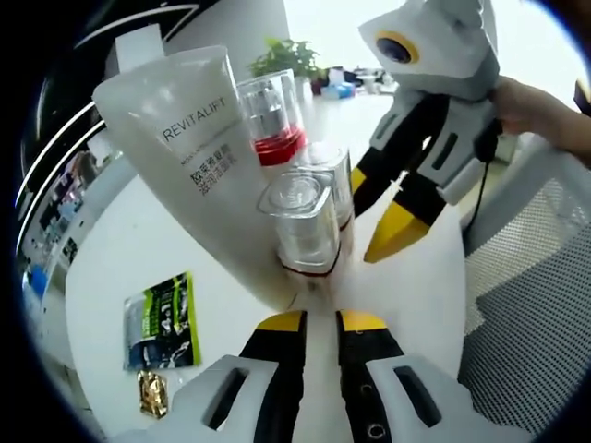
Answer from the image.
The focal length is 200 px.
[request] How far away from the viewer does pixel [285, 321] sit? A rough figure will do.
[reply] Its depth is about 9 cm.
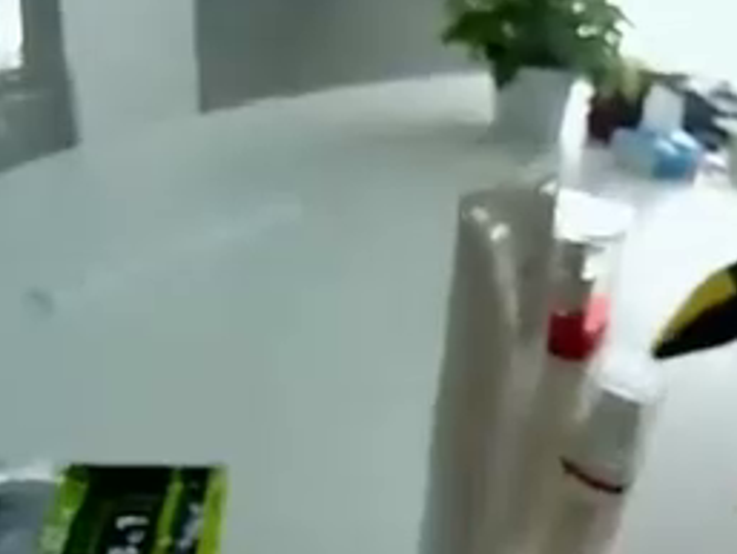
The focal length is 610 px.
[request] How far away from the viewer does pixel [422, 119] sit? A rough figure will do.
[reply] Its depth is about 112 cm.
